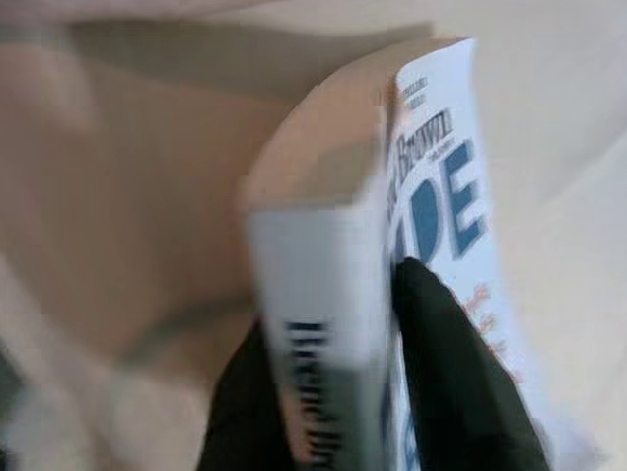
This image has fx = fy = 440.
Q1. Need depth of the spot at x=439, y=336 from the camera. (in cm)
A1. 7.2 cm

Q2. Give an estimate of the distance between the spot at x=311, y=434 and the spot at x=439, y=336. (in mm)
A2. 26 mm

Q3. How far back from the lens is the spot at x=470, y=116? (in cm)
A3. 13.9 cm

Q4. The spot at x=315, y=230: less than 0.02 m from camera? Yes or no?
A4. No

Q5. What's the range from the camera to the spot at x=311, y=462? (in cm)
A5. 6.3 cm

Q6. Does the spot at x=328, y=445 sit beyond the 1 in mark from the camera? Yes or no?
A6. Yes

